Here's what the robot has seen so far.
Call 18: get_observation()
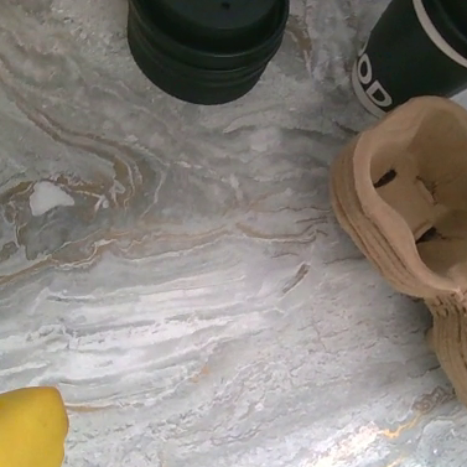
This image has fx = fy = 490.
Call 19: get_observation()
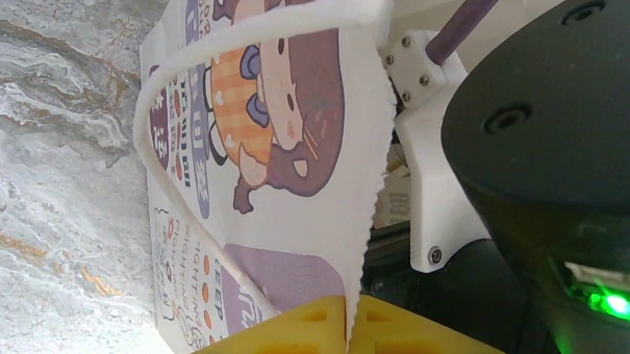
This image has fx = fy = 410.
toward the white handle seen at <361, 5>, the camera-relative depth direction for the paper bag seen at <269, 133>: closer
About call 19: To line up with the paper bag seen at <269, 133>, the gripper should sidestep left.
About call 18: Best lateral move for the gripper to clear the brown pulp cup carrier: left.
